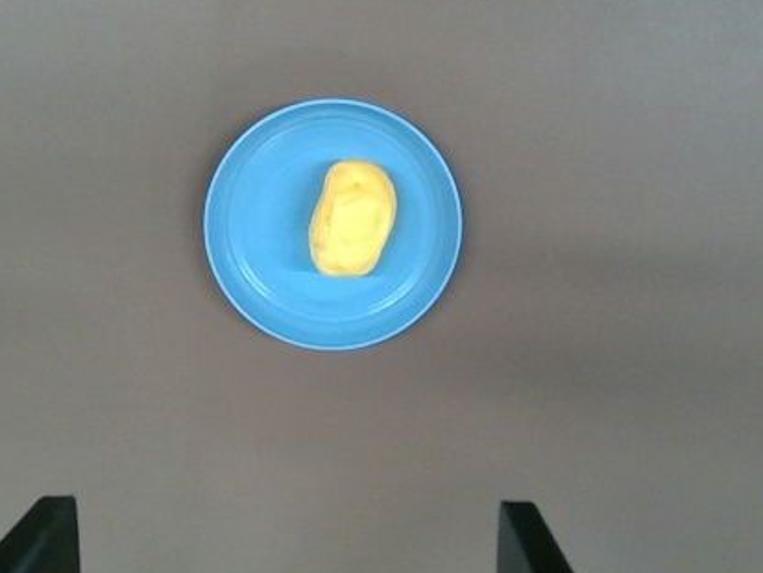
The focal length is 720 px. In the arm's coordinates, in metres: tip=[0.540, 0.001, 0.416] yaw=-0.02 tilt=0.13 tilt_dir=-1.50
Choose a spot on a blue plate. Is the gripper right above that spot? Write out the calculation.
Blue plate: at (266, 187)
Spot straight below the gripper: (316, 215)
Error right in the picture ≈ -0.038 m
Error up in the picture ≈ 0.016 m
Picture right, in the arm's axes = (cos(yaw), sin(yaw)) = (cos(-0.02), sin(-0.02)) = (1.000, -0.020)
Picture up, in the arm's axes = (-sin(yaw), cos(yaw)) = (0.020, 1.000)
Move = error right × picture right + error up × picture up = -0.038 × (1.000, -0.020) + 0.016 × (0.020, 1.000) = (-0.038, 0.017) m
New position = tip + move = (0.540, 0.001) + (-0.038, 0.017) = (0.502, 0.018) m
Length of the move = √((-0.038)² + 0.017²) = 0.042 m
Lined up (within 0.02 m)? 0.042 ≥ 0.02, so no
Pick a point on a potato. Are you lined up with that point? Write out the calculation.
Potato: at (351, 220)
Spot straight below the gripper: (316, 215)
Error right in the picture ≈ 0.026 m
Error up in the picture ≈ -0.001 m
Picture right, in the arm's axes = (cos(yaw), sin(yaw)) = (cos(-0.02), sin(-0.02)) = (1.000, -0.020)
Picture up, in the arm's axes = (-sin(yaw), cos(yaw)) = (0.020, 1.000)
Move = error right × picture right + error up × picture up = 0.026 × (1.000, -0.020) + (-0.001) × (0.020, 1.000) = (0.026, -0.002) m
New position = tip + move = (0.540, 0.001) + (0.026, -0.002) = (0.566, -0.001) m
Length of the move = √(0.026² + (-0.002)²) = 0.026 m
Lined up (within 0.02 m)? 0.026 ≥ 0.02, so no
